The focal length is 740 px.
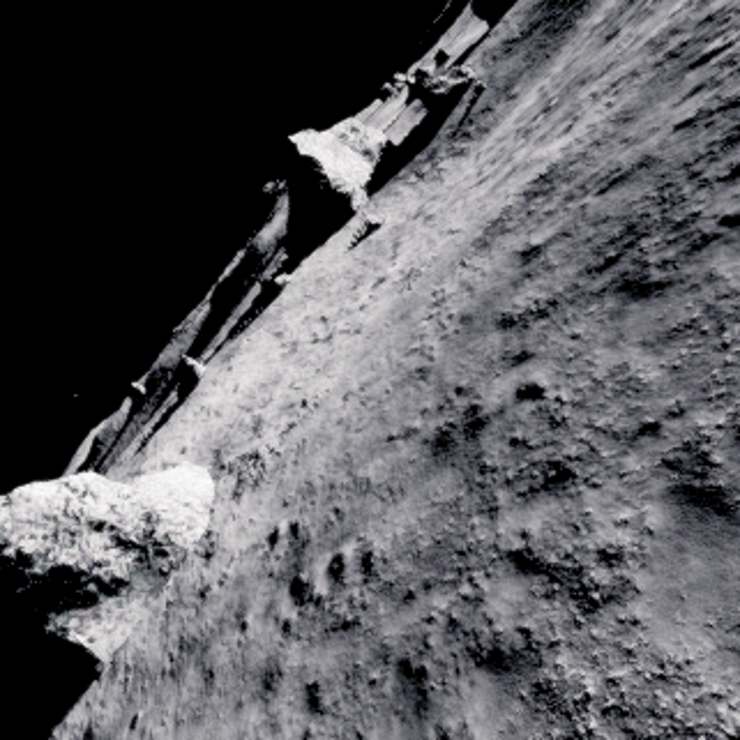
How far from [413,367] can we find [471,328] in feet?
6.58

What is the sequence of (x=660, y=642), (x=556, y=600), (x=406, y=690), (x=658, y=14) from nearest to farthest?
(x=660, y=642) < (x=556, y=600) < (x=406, y=690) < (x=658, y=14)

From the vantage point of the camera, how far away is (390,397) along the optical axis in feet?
53.2

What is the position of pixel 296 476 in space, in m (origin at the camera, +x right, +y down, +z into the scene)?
(-1.71, 2.50, 18.06)

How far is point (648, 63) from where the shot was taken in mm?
16568

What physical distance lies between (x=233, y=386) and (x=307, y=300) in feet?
27.8

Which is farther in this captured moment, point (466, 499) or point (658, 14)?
point (658, 14)

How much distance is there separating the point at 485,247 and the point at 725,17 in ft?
23.7

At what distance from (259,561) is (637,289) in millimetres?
10004

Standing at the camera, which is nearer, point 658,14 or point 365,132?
point 658,14

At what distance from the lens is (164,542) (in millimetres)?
20736

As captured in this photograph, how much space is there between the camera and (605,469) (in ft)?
26.5

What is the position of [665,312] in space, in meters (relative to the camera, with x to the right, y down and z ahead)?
(3.70, -0.73, 8.93)

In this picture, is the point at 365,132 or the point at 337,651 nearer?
the point at 337,651

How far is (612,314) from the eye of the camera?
1003 cm

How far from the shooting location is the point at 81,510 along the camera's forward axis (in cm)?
1979

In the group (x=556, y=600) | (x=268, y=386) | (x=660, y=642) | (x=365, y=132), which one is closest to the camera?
(x=660, y=642)

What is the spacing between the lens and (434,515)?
10.9 metres

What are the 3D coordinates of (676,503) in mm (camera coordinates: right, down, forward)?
(2898, 1244, 6822)

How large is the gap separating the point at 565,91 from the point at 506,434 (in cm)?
1947

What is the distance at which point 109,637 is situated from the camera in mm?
19432

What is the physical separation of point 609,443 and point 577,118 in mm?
13878

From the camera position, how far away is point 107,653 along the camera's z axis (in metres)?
19.3
